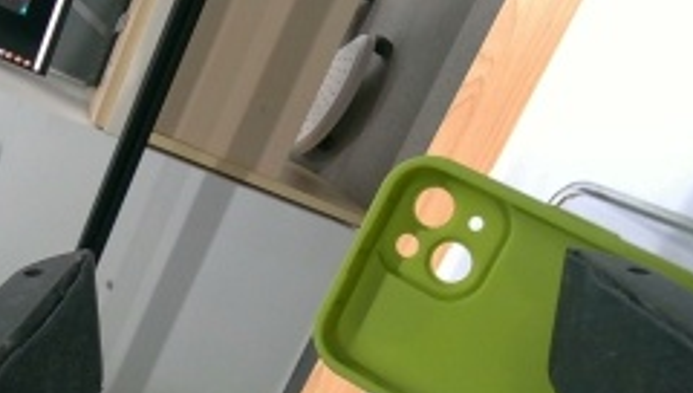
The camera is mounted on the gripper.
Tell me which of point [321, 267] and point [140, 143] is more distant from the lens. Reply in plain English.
Point [321, 267] sits farther back.
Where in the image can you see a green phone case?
[457, 339]
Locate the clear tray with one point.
I don't see a clear tray.
